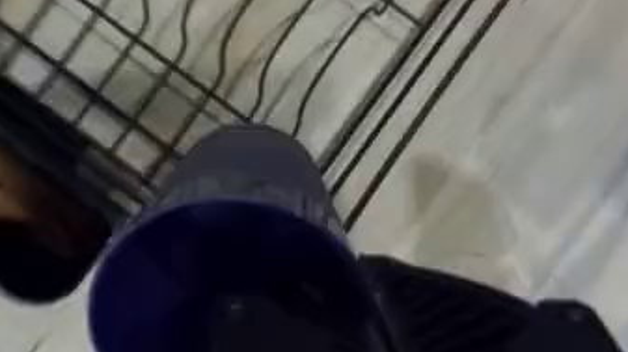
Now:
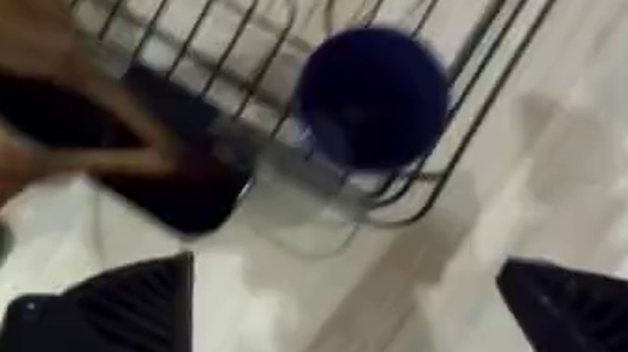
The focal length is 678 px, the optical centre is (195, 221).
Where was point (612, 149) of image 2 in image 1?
[501, 224]
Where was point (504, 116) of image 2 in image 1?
[400, 177]
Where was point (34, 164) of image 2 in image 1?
out of view
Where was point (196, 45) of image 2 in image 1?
[74, 66]
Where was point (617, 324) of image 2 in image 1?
on the gripper
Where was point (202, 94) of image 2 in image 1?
[74, 122]
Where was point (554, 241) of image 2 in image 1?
hidden
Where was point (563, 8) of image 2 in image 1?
[463, 72]
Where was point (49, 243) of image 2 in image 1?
out of view
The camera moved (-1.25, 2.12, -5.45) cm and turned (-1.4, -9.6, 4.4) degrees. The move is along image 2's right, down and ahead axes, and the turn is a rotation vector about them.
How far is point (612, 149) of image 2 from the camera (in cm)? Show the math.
Match in image 1: (501, 224)
Lens distortion: small
Corrected for the turn = (501, 224) rotated by (1.4, 9.6, -4.4) degrees = (649, 176)
Parallax in x = 649 - 612 = 37 px
Pixels from centre = 649 - 195 = 454 px
Depth = (focal length * move right - pixels from centre * move ahead) / parallax = (678 * (-1.25) - 454 * (-5.45)) / 37 = (-847.5 - (-2474.3)) / 37 = 1626.8 / 37 = 44.0 cm
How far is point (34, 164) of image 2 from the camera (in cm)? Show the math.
Match in image 1: out of view, so can't triangulate
Depth by eye ~ 31.8 cm
